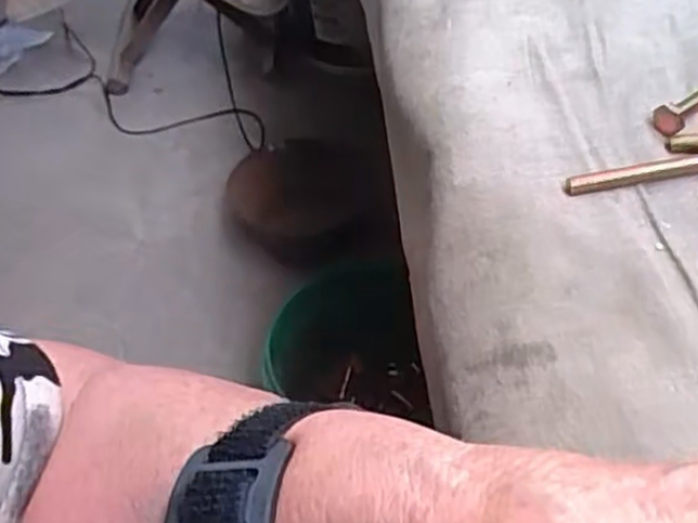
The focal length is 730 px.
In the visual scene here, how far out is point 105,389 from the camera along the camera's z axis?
0.275 metres

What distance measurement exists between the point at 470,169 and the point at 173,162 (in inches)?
33.85

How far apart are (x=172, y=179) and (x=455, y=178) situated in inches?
31.80

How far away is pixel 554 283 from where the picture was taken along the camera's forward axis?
0.840 feet

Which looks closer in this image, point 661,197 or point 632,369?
point 632,369

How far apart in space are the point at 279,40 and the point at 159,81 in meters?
0.201

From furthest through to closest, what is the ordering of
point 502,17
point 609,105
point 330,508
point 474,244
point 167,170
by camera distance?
point 167,170, point 502,17, point 609,105, point 474,244, point 330,508

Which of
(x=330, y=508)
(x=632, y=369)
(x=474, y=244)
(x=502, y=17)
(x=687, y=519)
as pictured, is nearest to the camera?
(x=687, y=519)

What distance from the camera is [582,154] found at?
0.976 ft

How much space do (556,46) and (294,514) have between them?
259 millimetres

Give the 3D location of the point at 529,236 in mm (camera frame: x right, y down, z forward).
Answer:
(68, -9, 268)

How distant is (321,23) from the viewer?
1158 mm

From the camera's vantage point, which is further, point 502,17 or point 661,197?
point 502,17

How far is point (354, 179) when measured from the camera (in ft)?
2.998

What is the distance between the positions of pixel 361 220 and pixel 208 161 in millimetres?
327

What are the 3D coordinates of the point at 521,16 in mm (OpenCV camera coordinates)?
(90, -127, 367)

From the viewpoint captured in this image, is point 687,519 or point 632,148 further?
point 632,148

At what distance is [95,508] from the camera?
0.241 m

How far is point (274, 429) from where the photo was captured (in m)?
0.214

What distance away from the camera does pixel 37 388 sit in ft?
0.887

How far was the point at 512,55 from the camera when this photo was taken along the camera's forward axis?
0.343m

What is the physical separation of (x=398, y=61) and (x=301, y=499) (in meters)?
0.248

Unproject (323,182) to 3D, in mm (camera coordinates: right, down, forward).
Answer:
(-27, -99, 930)
